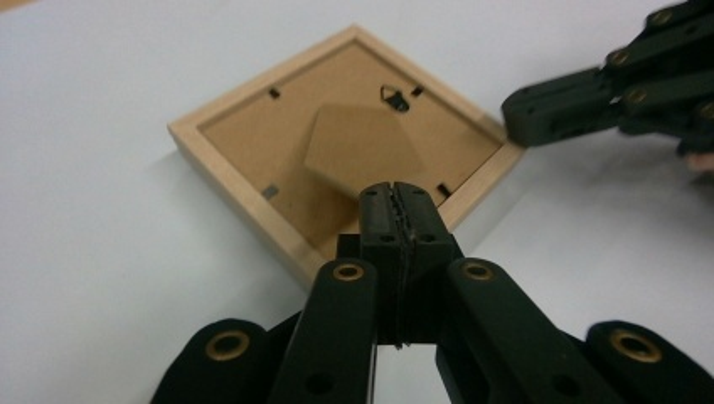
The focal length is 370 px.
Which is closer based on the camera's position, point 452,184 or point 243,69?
point 452,184

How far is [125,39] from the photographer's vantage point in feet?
0.775

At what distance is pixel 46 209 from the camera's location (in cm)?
17.2

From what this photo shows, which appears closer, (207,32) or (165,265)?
(165,265)

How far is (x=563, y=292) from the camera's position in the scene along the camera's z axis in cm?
17.0

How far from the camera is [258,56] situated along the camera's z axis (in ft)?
0.776

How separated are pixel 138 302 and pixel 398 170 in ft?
0.405

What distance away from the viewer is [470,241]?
0.180 metres

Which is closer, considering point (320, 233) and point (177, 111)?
point (320, 233)

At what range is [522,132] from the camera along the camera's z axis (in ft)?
0.523

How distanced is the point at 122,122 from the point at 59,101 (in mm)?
41

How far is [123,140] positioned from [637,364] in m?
0.226

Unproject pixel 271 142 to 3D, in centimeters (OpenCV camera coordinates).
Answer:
(-3.9, -2.8, 16.8)

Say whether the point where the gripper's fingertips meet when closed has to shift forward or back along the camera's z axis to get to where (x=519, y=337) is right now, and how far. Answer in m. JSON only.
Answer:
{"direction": "back", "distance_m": 0.058}

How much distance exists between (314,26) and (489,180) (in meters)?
0.173

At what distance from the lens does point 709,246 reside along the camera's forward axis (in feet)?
0.620

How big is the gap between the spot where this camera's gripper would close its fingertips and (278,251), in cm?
5.5

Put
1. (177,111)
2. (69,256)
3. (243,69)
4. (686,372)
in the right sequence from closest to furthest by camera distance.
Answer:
(686,372), (69,256), (177,111), (243,69)

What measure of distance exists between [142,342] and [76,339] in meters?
0.026

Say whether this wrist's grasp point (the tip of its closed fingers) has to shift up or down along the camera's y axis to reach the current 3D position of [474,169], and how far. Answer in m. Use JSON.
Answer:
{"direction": "up", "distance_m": 0.023}

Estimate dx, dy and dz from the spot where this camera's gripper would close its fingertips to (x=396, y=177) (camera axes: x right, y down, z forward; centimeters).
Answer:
(0.7, -1.8, 4.1)

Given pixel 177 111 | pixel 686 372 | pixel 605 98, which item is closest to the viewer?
pixel 686 372

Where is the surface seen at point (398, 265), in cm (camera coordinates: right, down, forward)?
(0.9, 1.4, 8.0)

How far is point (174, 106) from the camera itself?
0.210m

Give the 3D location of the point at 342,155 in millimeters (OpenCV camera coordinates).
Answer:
(-6, -20, 158)

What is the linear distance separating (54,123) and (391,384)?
0.220 meters

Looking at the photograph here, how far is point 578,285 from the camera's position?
17.2 centimetres
